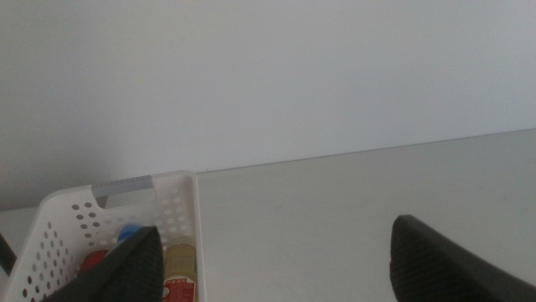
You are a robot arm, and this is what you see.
<question>What horizontal-and-vertical displacement aligns the gripper with the yellow-juice bottle at (178, 268)?</question>
<answer>Left 4.5 inches, then down 9.5 inches.</answer>
<question>L/R offset to the dustbin at (181, 201) from the tips?</question>
<answer>Left 4.5 inches.</answer>
<question>gripper pushed 8 inches where it points... still short of the yellow-juice bottle at (178, 268)?</question>
<answer>Yes.</answer>
<question>What's the along-axis gap between the gripper tips and the dustbin at (181, 201)?</question>
<answer>13.1 inches.</answer>
